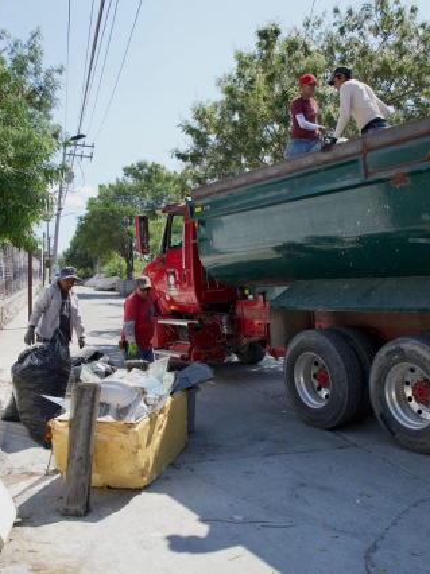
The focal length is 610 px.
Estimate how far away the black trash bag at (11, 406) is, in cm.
615.2
